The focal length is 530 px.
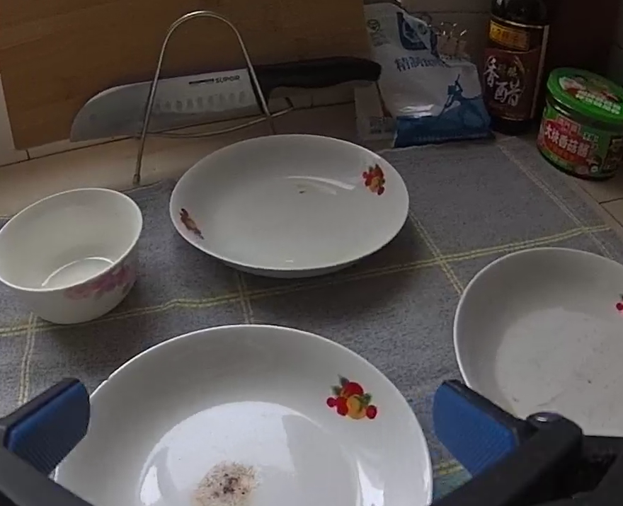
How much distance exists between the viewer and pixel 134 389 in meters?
0.27

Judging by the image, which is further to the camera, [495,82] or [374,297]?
[495,82]

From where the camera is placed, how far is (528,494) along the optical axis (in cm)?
7.3

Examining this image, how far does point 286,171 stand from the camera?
1.488 ft

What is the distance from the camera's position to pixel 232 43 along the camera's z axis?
1.461ft

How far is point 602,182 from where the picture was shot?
0.48 metres

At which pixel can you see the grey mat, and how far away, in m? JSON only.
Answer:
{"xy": [467, 209], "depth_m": 0.432}

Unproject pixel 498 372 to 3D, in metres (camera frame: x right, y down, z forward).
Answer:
(0.114, 0.071, 0.298)

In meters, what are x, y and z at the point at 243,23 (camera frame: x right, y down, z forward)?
(-0.058, -0.209, 0.447)

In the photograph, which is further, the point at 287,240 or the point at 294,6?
the point at 294,6

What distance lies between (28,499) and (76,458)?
192 millimetres

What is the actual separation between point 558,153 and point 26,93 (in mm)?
505

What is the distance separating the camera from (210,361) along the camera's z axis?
285 mm

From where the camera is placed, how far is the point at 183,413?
272mm

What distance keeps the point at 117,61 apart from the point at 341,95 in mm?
259

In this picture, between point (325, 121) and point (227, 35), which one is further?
point (325, 121)

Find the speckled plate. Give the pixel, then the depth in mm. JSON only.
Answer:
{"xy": [248, 435], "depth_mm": 267}

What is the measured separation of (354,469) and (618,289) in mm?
226

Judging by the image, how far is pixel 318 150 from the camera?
0.45 meters
